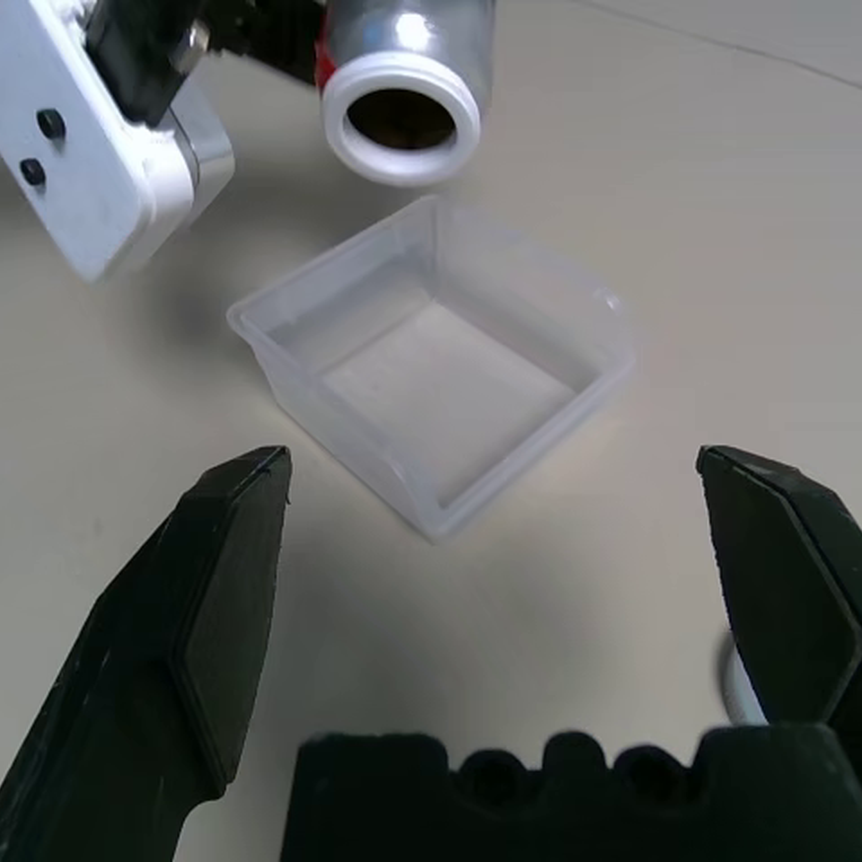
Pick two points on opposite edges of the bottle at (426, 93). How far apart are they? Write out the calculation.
True size ≈ 5.2 cm
Edge pixels: (320, 93), (489, 93)
Size in the image = 489 - 320 = 169 px
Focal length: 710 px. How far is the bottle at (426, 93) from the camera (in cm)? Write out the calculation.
Depth = focal length × true size / size in the image = 710 × 5.2 / 169 = 21.8 cm
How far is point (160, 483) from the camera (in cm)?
26.4
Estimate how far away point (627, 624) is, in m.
0.217
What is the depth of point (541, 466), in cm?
25.6
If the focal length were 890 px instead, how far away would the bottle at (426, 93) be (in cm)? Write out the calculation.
Depth = focal length × true size / size in the image = 890 × 5.2 / 169 = 27.4 cm
